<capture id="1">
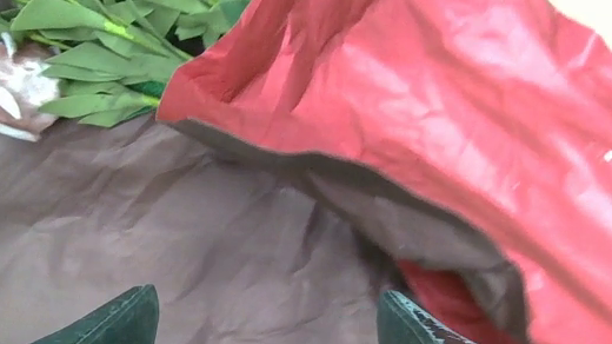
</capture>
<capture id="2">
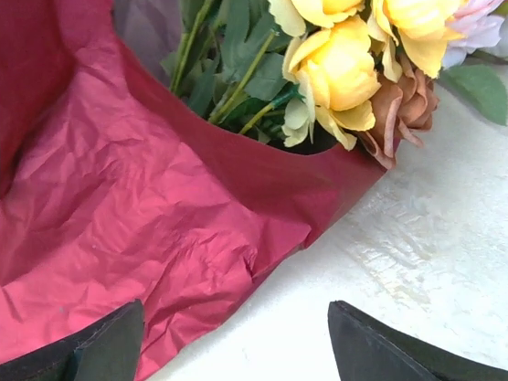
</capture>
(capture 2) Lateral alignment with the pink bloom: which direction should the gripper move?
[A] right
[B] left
A

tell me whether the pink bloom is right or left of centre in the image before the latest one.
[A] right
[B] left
B

